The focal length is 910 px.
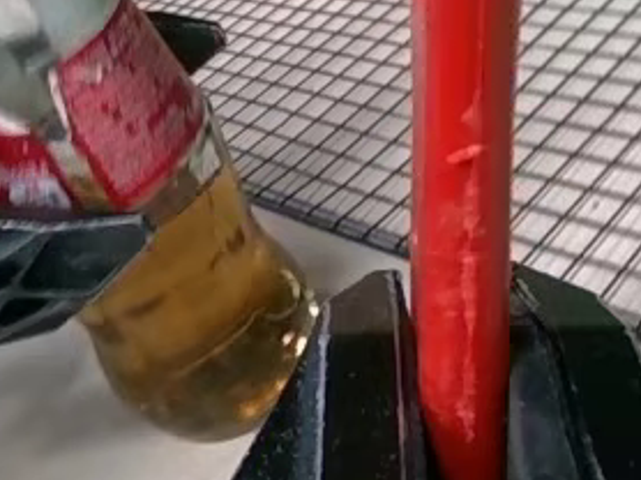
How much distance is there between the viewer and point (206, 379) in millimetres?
222

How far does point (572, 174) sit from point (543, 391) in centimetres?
18.8

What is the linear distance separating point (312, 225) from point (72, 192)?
10.9 cm

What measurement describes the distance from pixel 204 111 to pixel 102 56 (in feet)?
0.103

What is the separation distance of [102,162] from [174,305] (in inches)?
1.76

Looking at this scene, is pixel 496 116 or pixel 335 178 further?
pixel 335 178

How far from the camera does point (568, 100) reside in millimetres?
277

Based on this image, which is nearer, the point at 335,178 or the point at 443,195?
the point at 443,195

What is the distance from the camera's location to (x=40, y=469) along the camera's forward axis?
24.2cm

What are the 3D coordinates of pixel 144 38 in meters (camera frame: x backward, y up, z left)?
(-0.181, 0.040, 0.035)

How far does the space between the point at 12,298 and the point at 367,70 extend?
0.190 m

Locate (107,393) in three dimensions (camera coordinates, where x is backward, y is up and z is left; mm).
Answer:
(-255, -42, 58)

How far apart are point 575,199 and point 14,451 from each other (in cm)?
16.6

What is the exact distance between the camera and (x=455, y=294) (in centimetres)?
6.4

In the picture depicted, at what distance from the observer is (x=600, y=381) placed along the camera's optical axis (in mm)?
71

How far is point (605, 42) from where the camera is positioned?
0.970 ft

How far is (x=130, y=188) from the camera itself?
0.587 feet

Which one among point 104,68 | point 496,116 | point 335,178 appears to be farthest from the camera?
point 335,178

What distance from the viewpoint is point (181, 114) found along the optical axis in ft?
0.615

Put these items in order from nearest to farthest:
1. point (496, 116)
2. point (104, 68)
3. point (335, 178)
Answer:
point (496, 116) < point (104, 68) < point (335, 178)

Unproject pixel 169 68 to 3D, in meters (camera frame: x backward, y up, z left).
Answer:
(-0.187, 0.035, 0.031)

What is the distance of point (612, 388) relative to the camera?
0.232ft

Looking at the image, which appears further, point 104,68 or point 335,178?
point 335,178
